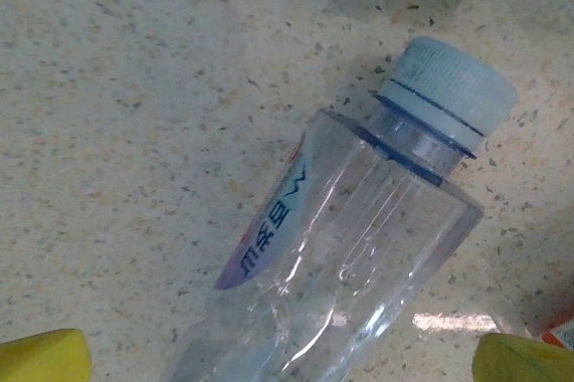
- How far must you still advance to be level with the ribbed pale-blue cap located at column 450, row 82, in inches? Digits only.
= 1.2
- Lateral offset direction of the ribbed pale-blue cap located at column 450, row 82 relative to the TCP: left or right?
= right
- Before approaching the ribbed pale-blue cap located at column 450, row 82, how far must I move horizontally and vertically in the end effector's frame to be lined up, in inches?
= 1.6 to the right and 2.2 up
